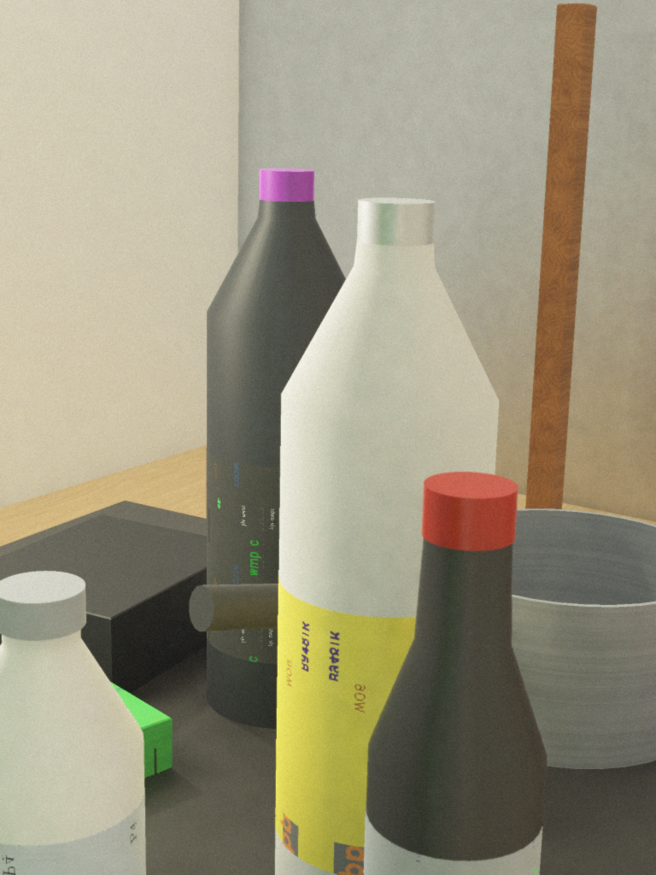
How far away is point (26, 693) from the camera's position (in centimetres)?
42.7

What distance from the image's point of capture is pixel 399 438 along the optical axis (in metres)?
0.490

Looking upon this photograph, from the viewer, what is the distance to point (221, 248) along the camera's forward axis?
4.769m

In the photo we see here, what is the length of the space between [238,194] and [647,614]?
4.248 metres

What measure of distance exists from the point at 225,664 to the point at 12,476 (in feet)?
11.430

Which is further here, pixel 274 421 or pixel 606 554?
pixel 606 554

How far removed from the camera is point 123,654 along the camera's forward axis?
2.546ft

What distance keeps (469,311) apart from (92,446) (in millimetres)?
1333

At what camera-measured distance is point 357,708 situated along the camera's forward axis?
1.702 feet

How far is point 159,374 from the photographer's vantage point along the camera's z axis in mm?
4600

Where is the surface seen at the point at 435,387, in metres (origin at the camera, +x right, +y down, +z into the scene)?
(0.040, -0.019, 0.495)

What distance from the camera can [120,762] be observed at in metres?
0.436

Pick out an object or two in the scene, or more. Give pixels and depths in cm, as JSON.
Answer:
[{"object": "bottle", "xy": [459, 705], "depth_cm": 41.4}]

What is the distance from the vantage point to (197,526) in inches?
43.22

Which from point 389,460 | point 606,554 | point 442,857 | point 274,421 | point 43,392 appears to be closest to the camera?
point 442,857

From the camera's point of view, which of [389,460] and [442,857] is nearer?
[442,857]

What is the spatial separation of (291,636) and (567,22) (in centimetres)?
308.9

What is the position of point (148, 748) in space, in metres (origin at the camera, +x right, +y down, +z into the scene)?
(-0.094, 0.163, 0.688)
